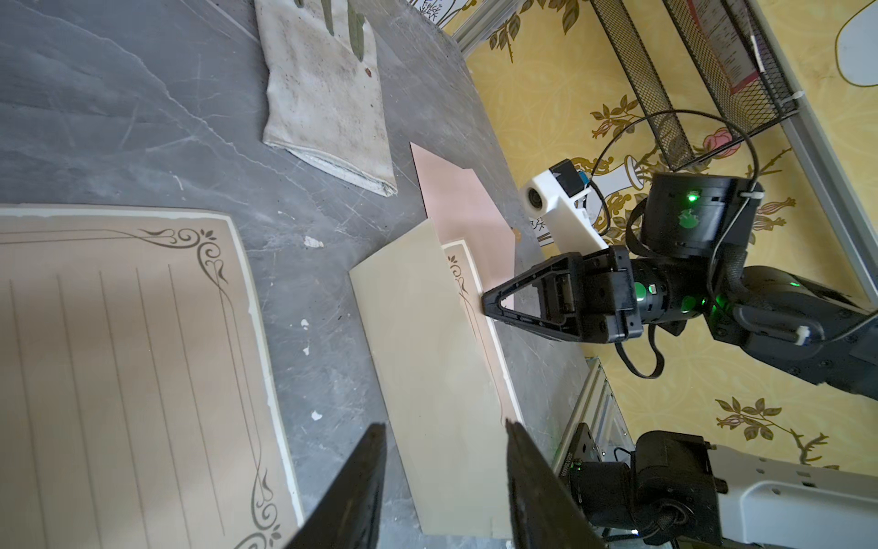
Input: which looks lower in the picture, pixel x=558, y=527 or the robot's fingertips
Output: pixel x=558, y=527
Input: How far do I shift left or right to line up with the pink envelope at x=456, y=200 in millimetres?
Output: right by 20 millimetres
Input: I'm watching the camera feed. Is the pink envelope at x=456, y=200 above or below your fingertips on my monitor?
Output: above
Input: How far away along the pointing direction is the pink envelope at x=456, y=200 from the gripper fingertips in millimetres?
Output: 352 millimetres
